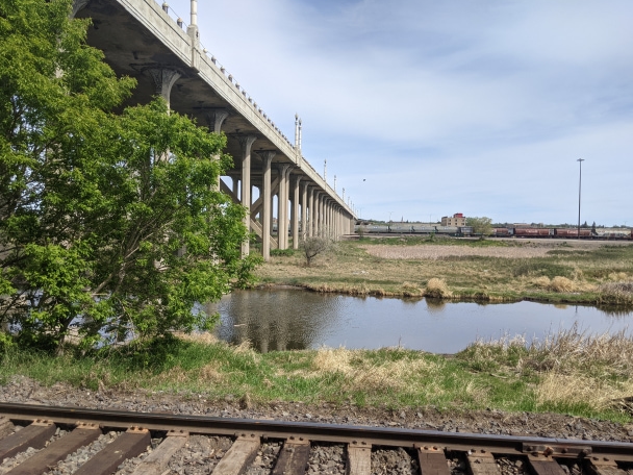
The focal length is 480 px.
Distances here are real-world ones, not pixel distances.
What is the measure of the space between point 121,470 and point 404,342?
14710 millimetres

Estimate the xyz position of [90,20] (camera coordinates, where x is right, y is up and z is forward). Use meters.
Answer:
(-4.74, 4.54, 10.18)

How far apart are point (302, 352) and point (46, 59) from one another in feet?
31.1

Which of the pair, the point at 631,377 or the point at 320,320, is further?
the point at 320,320

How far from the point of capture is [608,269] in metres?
42.8

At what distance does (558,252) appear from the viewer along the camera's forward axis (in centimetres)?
7499

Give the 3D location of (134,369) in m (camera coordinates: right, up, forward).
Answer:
(-3.41, -2.48, 9.07)

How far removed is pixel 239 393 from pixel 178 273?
3.27 meters

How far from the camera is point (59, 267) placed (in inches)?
316

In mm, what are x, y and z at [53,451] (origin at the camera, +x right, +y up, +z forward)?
(-2604, -2119, 4782)

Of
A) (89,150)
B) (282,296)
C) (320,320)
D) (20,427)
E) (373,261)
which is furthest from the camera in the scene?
(373,261)

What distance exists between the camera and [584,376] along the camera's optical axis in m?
10.0

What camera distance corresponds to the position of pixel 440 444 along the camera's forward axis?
5038 mm

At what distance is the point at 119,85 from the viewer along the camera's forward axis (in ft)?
33.7

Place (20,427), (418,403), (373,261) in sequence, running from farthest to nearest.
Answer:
1. (373,261)
2. (418,403)
3. (20,427)

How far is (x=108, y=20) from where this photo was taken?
67.9ft

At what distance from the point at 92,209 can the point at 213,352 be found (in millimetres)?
4522

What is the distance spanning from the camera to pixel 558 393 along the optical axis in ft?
25.6

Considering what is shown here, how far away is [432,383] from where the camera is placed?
29.7 ft

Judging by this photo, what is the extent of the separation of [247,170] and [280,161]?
1599 centimetres

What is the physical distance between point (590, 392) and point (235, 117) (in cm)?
3480

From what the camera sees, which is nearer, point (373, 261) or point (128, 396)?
point (128, 396)

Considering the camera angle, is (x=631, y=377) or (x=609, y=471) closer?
(x=609, y=471)
